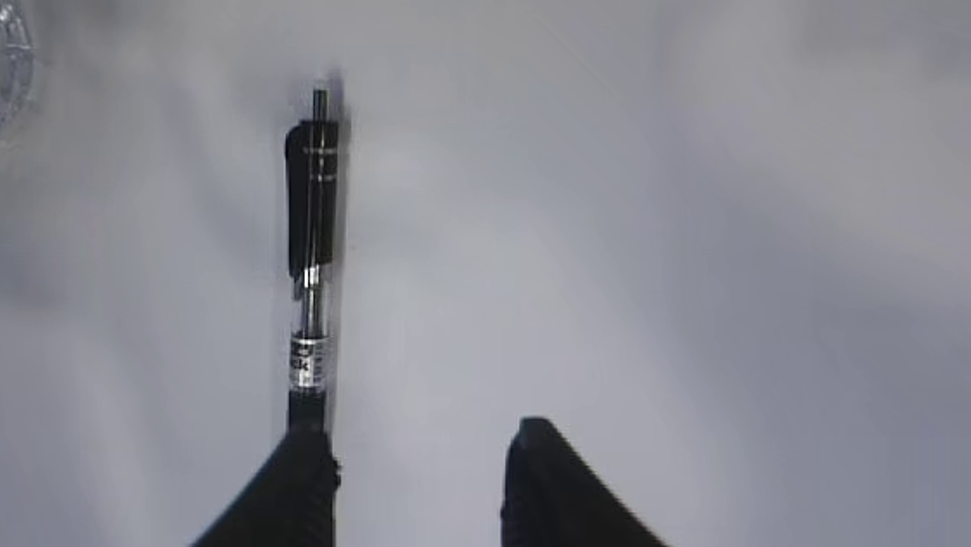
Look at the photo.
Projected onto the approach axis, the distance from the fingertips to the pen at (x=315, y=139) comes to 0.140 m.
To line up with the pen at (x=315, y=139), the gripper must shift left.
